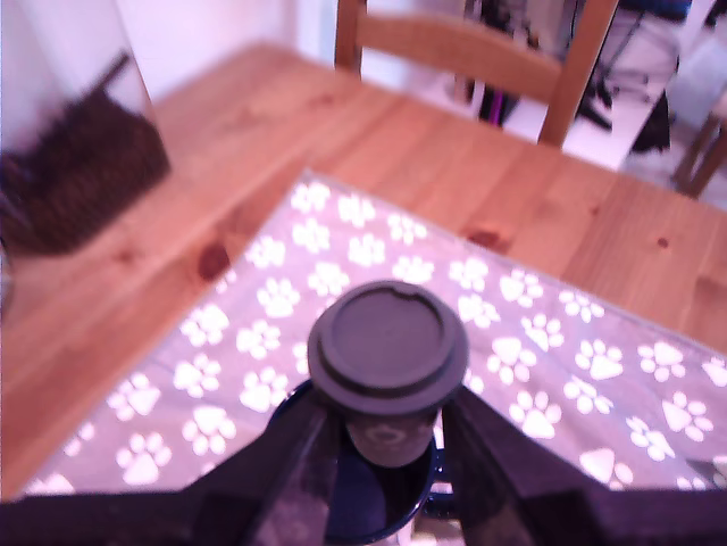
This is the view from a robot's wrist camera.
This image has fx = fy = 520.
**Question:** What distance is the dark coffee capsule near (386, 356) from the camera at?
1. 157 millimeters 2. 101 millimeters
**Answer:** 2

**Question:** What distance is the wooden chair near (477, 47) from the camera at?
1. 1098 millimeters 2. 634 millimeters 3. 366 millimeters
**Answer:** 2

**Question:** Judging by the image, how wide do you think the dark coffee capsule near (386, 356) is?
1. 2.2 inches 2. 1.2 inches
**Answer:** 2

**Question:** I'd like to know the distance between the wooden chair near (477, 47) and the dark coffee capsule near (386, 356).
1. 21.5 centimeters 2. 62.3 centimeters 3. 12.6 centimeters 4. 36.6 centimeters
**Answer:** 2

